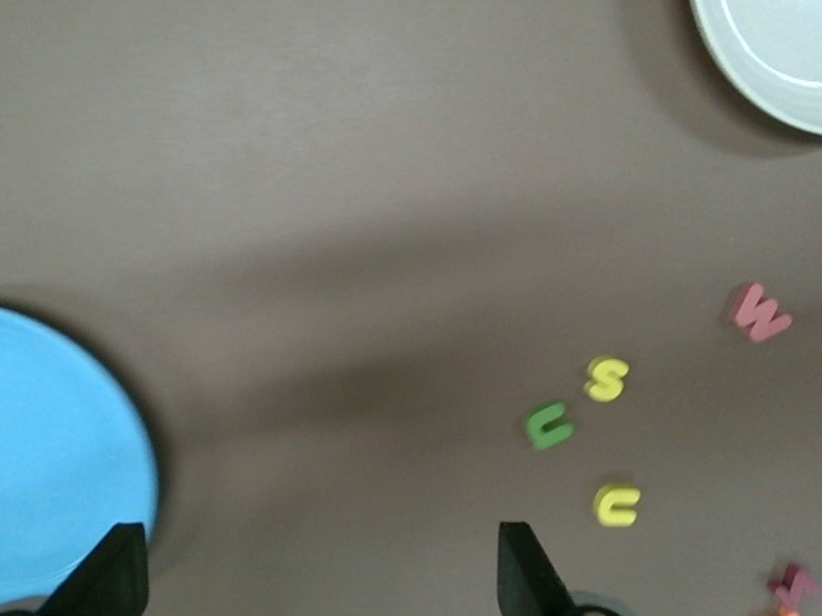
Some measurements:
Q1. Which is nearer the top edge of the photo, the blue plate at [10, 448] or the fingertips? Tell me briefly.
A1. The blue plate at [10, 448] is closer to the top edge than the fingertips.

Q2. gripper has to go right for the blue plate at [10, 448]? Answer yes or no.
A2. no

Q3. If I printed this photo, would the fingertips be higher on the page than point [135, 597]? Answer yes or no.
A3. Yes.

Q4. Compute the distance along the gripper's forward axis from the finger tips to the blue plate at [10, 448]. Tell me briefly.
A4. 16.0 centimetres more.

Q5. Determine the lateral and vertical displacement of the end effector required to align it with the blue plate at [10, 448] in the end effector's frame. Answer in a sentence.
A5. It's 18.4 centimetres to the left and 2.8 centimetres down in the gripper's frame.

